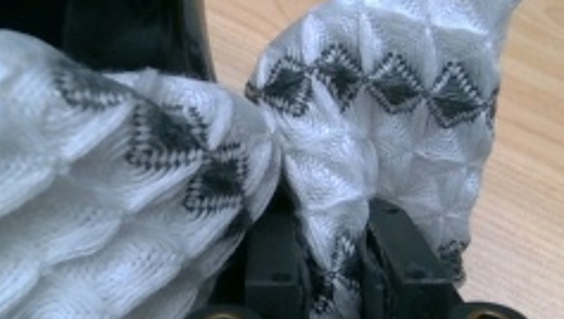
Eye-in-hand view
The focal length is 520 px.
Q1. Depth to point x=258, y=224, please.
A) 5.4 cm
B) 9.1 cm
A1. B)

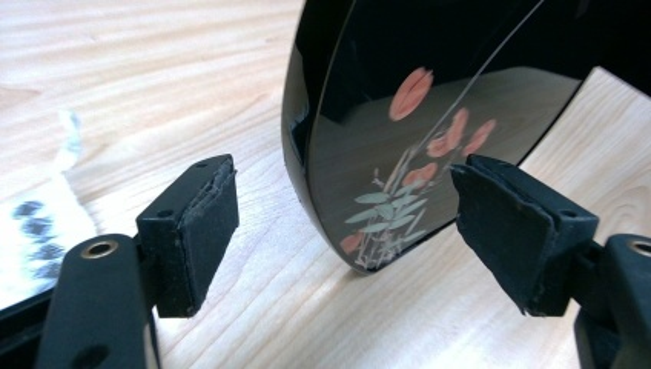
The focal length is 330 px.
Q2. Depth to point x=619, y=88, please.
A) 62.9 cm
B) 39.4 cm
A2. B)

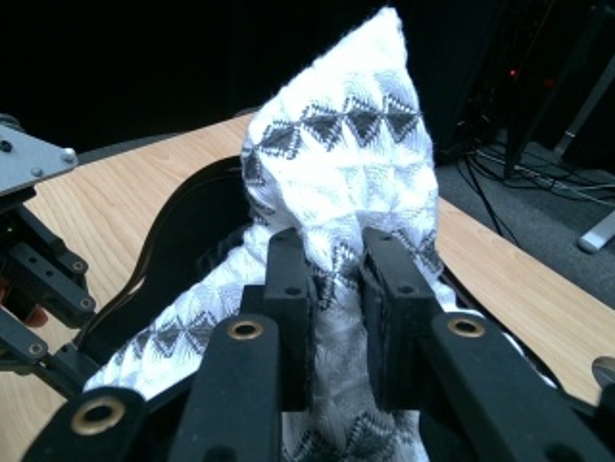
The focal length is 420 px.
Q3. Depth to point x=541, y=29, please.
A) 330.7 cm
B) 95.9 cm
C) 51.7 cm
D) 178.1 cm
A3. D)

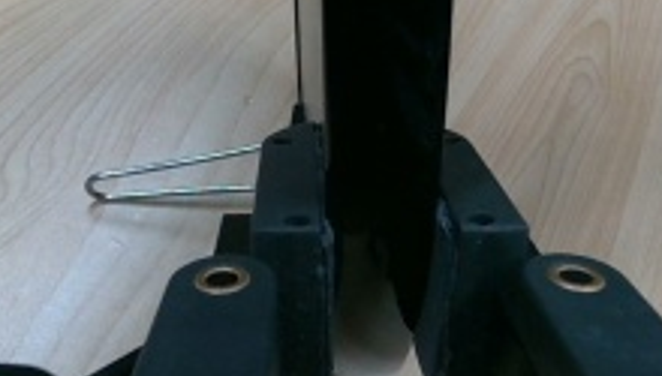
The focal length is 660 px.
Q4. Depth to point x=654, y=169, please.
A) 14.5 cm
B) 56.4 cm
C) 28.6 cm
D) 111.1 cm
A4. C)

